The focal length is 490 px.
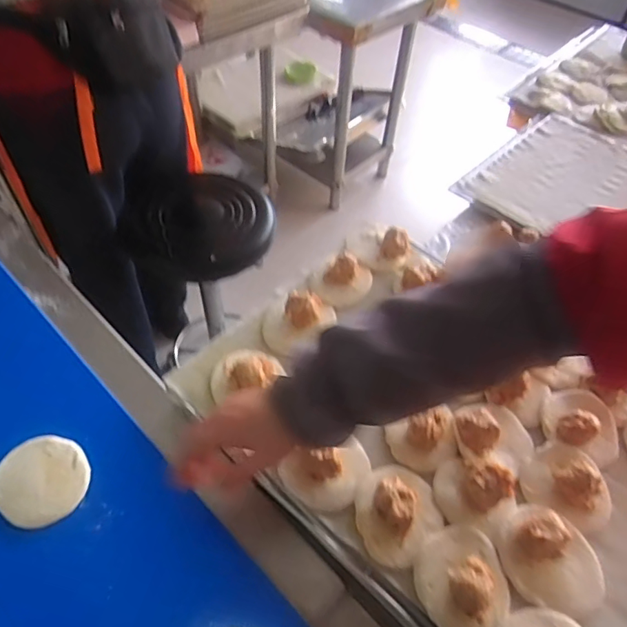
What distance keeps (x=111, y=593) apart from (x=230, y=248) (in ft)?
2.491

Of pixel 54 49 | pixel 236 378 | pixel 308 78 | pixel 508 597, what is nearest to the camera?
pixel 508 597

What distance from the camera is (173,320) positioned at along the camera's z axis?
5.109 feet

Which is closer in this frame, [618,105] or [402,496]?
[402,496]

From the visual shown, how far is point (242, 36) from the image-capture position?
1.349 meters

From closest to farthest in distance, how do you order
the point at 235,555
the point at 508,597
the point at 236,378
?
the point at 508,597 < the point at 235,555 < the point at 236,378

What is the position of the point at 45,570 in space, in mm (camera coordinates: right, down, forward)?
(-250, 240, 472)

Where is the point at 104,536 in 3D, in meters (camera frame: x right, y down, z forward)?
(-0.206, 0.220, 0.496)

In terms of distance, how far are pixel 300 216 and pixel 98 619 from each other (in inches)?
71.67

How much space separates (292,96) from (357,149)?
413 mm

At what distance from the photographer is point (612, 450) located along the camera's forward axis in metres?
0.543

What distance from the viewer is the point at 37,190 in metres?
0.963

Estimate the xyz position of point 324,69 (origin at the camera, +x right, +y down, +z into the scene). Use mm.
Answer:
(56, -1156, 2339)

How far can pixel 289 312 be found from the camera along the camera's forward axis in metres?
0.610

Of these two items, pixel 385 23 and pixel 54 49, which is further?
pixel 385 23

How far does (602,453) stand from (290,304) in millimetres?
397

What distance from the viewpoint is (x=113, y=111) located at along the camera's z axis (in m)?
0.870

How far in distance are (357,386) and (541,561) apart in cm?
27.0

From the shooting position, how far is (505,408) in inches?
22.01

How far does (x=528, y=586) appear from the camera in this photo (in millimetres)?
450

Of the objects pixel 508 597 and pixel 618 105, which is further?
pixel 618 105

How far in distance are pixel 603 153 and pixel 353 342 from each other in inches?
35.98

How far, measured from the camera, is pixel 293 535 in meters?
0.511
